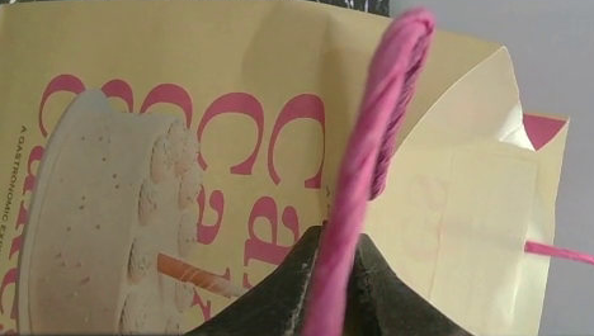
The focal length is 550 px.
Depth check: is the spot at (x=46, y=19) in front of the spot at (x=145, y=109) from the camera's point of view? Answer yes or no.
No

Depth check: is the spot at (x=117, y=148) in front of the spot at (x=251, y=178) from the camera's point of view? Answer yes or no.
No

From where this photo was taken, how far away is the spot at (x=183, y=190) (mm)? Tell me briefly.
Roughly 180 mm from the viewpoint.

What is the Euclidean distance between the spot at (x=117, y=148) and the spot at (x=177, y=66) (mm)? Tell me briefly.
Approximately 35 mm.

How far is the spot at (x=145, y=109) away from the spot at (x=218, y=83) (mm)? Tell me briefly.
Roughly 31 mm.

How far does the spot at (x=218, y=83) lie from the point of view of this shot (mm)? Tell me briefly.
Around 180 mm.

